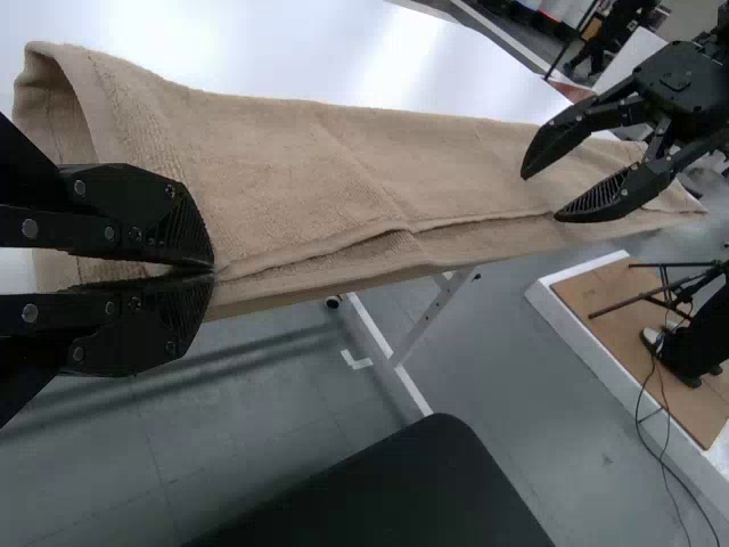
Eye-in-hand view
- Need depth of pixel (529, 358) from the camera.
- 1.56 m.
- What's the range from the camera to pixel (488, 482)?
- 0.75 m.
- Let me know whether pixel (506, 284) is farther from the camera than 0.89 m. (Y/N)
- Y.
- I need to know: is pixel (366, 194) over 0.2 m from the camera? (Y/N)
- Y.
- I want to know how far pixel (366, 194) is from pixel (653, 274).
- 2.42 m.
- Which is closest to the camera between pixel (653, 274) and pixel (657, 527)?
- Pixel (657, 527).
